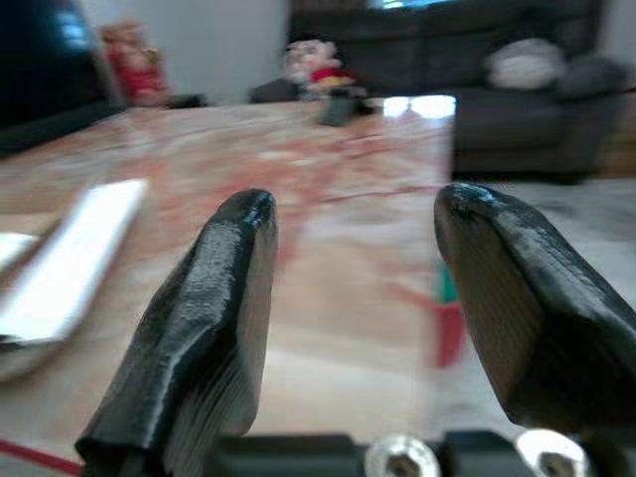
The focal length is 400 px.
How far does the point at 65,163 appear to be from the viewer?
2.667 feet

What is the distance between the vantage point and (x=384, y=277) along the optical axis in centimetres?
32.7

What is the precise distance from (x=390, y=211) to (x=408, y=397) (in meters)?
0.229

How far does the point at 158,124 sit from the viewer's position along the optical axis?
3.135 ft

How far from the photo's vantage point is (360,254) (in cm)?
36.0

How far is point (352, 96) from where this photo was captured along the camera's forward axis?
751 mm

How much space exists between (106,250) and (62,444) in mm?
169

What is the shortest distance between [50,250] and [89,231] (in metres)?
0.036

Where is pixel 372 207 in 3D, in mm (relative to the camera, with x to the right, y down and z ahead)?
(60, -27, 437)

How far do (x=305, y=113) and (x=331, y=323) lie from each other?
2.179 feet

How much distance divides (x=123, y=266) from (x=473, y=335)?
374 millimetres

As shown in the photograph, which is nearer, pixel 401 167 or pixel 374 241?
pixel 374 241

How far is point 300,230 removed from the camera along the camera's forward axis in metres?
0.410

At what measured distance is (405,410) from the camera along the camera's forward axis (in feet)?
0.728

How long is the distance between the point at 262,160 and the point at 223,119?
0.360 m

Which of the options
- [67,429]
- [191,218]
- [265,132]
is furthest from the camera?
[265,132]

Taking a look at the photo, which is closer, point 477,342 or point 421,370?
point 477,342

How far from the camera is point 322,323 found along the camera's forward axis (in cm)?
28.8

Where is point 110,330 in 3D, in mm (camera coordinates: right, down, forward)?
(-159, 76, 309)

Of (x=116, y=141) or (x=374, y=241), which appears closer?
(x=374, y=241)

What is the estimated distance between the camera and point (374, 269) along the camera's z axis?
0.337 m

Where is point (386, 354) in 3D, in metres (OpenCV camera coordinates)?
(0.044, 0.079, 0.258)

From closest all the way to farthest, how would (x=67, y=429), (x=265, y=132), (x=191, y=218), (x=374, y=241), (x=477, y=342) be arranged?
1. (x=477, y=342)
2. (x=67, y=429)
3. (x=374, y=241)
4. (x=191, y=218)
5. (x=265, y=132)
